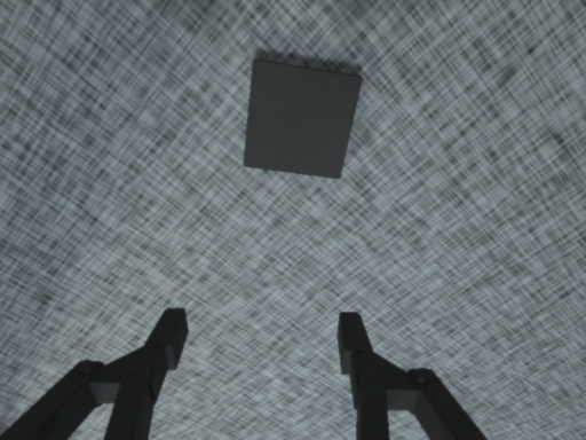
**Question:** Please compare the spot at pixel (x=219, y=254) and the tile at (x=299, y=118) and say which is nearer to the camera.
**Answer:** It's the tile at (x=299, y=118).

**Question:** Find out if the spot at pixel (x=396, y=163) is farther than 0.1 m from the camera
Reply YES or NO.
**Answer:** YES

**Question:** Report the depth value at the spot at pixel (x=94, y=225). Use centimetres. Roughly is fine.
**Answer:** Roughly 25 cm from the viewpoint.

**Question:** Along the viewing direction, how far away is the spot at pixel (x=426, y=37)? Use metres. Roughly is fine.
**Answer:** Close to 0.20 m.

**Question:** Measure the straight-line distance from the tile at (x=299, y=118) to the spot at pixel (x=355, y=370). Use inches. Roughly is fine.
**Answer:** Straight line: 6 in.

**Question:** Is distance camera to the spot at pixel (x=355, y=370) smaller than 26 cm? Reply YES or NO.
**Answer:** YES

